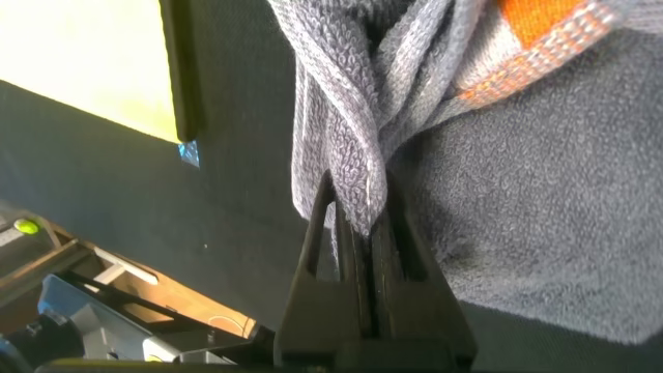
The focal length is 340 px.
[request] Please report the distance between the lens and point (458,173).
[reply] That's 150 mm.
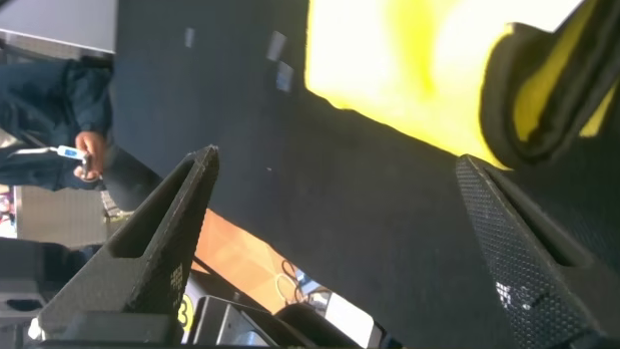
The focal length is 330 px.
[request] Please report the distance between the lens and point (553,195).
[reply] That's 183 mm.
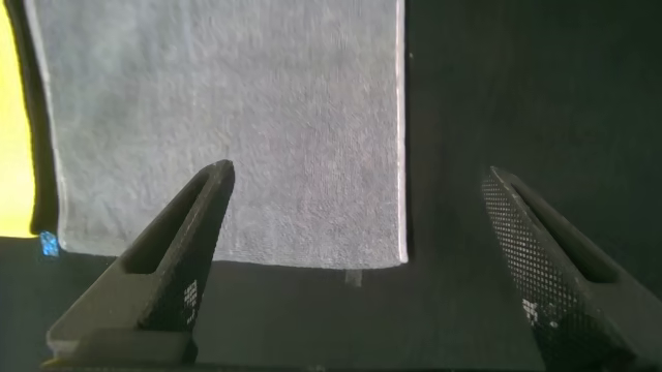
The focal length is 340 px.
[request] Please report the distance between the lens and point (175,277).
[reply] That's 80 mm.
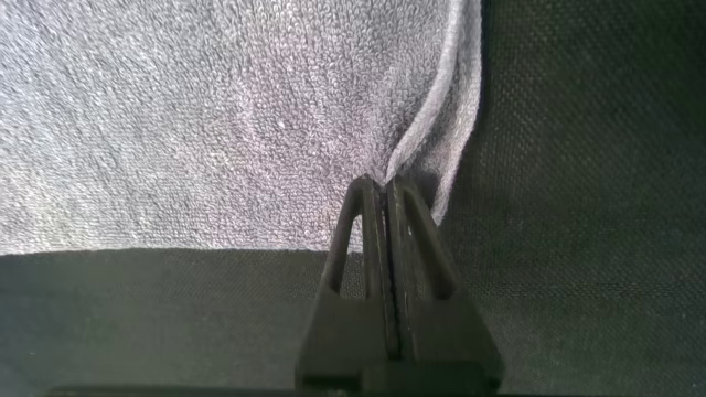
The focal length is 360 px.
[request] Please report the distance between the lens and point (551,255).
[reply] That's 138 mm.
